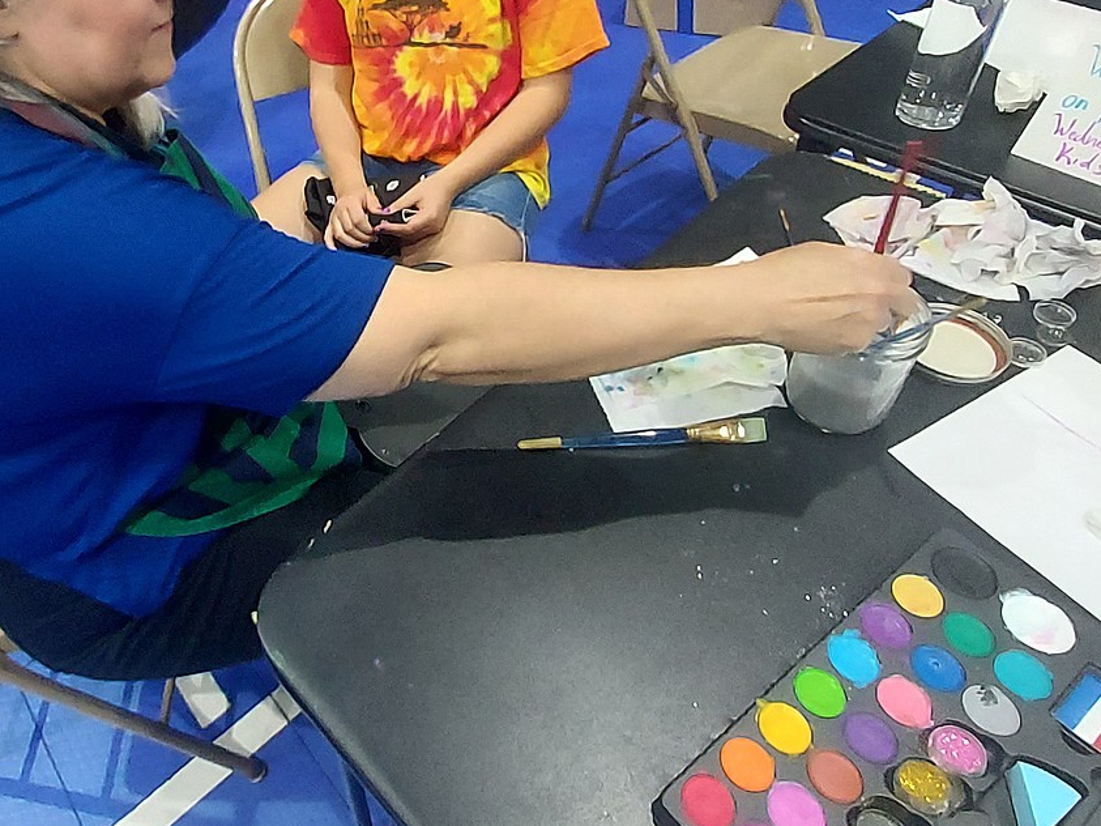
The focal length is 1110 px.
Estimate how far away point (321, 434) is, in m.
0.932
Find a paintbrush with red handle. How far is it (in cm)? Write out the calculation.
Position in the image: (900, 188)
Edge pixels: (875, 254), (918, 139)
Size in the image = √((918 − 875)² + (254 − 139)²) = 123 px
Actual size ≈ 8.1 cm
Depth = focal length × actual size / size in the image = 1110 × 8.1 / 123 = 73.1 cm
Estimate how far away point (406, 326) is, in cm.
68.0
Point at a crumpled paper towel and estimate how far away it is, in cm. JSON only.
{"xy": [982, 246], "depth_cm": 85.9}
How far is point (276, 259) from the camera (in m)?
0.661
